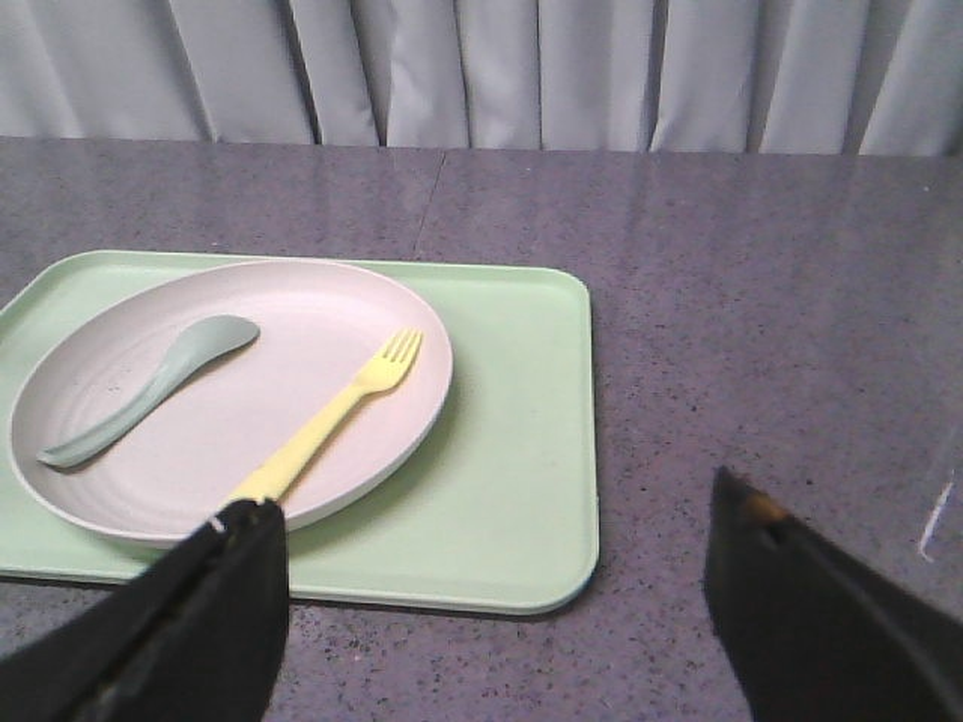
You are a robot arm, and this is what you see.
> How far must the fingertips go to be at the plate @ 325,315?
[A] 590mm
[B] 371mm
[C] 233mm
B
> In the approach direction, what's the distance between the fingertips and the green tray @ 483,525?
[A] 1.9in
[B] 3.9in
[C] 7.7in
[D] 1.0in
C
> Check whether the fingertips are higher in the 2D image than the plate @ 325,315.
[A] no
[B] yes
A
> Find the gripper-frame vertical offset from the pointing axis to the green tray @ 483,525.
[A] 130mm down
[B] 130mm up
A
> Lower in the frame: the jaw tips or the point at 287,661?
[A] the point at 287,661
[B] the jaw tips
A
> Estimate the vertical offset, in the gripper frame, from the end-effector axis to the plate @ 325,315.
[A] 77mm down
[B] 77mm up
A
